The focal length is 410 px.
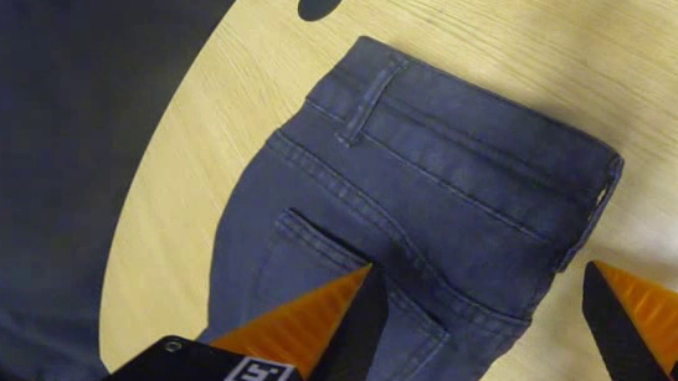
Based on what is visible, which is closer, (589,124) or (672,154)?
(672,154)

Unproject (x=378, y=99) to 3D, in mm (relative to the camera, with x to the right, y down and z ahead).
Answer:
(23, -61, 233)

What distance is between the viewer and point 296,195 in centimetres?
26.2

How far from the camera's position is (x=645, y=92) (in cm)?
15.0

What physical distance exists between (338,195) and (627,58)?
18.7 cm

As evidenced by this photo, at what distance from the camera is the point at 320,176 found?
251 mm

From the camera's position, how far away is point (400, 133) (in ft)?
0.724

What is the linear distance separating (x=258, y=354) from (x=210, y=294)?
247 millimetres

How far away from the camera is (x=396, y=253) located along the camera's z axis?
0.697ft

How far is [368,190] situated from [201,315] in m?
0.248

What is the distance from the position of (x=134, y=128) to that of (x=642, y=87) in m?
0.494

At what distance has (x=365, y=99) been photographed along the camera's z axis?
0.238m

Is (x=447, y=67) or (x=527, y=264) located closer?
(x=527, y=264)

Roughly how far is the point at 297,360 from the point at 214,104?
323 mm

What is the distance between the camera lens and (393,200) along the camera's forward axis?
0.219 meters

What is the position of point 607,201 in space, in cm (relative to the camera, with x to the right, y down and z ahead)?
(12.5, 1.1, 16.0)

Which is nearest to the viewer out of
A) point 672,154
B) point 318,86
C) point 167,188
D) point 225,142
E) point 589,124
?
point 672,154

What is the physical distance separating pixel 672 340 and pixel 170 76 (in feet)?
1.565

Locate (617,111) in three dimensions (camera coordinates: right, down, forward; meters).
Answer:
(0.137, -0.041, 0.160)

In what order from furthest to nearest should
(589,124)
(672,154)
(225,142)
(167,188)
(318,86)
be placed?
(167,188) → (225,142) → (318,86) → (589,124) → (672,154)

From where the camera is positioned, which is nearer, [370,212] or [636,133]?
[636,133]

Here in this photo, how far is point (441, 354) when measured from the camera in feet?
0.632

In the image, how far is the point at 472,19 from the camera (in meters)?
0.216
